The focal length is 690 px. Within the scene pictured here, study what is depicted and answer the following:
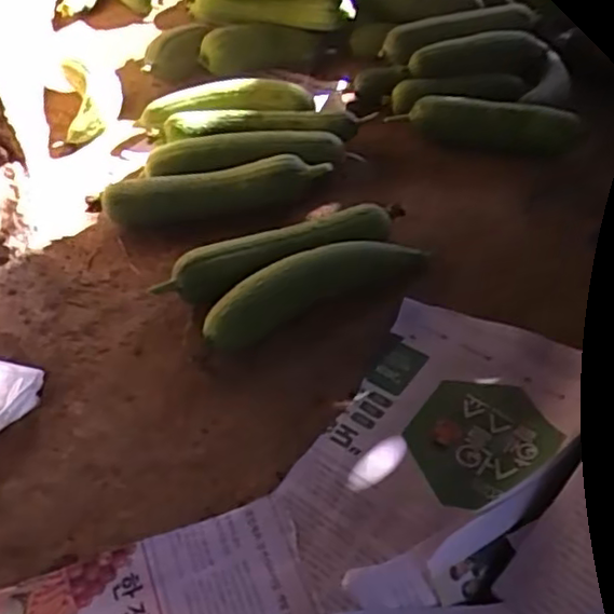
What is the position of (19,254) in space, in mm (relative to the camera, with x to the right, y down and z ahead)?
(-294, -54, 703)

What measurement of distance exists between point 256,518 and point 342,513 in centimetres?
6.3

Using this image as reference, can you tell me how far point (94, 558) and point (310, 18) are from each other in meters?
0.73

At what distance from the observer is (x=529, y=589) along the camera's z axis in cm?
42.9

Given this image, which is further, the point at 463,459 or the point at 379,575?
the point at 463,459

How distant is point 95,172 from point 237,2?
1.008ft

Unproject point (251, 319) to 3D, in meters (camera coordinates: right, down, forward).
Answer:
(-0.048, 0.011, 0.600)

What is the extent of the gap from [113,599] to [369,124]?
564mm

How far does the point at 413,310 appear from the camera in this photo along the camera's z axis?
63.1 cm

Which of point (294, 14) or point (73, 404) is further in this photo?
point (294, 14)

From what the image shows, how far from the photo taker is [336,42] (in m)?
0.95

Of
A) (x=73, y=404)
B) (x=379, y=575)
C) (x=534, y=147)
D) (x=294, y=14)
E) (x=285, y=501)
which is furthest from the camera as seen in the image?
(x=294, y=14)

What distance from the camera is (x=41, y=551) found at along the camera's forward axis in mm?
492

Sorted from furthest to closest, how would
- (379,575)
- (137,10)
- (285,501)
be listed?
(137,10)
(285,501)
(379,575)

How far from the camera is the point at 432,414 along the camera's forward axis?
0.55 metres

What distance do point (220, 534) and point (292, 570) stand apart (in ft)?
0.19

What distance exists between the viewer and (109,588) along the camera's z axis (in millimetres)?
472

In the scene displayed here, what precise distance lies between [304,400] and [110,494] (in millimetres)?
167

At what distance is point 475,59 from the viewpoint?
85.1 centimetres

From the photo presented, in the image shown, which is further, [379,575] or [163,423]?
[163,423]

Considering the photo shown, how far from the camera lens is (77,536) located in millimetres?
499

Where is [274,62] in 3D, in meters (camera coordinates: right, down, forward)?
(-0.045, -0.338, 0.945)

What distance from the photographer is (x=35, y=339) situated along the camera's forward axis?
2.074 feet
